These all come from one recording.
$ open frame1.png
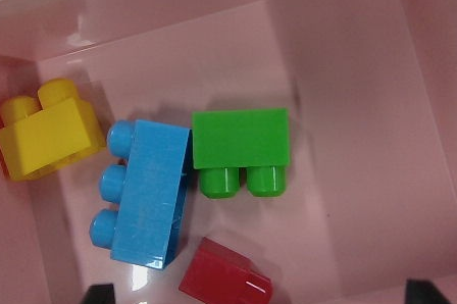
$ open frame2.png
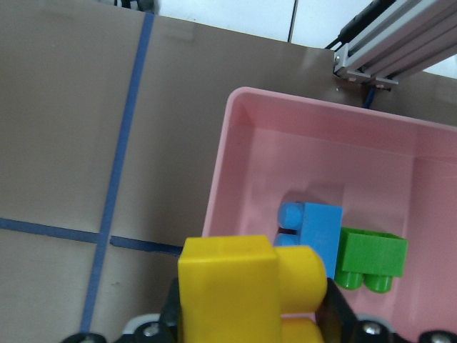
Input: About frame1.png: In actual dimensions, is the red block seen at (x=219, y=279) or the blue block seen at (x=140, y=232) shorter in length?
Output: red block
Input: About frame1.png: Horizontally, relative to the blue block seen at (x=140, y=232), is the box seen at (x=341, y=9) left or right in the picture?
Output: right
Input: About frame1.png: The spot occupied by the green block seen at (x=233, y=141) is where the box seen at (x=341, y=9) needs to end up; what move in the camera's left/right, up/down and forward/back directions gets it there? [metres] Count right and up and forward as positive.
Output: (-0.079, -0.094, -0.034)
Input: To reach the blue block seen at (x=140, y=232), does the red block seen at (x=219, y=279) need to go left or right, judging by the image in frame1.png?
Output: left
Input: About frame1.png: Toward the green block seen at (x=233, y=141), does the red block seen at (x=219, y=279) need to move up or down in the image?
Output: up
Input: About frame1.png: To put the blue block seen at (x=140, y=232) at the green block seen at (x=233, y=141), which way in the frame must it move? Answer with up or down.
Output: up
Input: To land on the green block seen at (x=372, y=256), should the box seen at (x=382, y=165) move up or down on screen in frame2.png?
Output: down
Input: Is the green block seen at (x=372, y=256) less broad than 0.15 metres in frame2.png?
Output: Yes
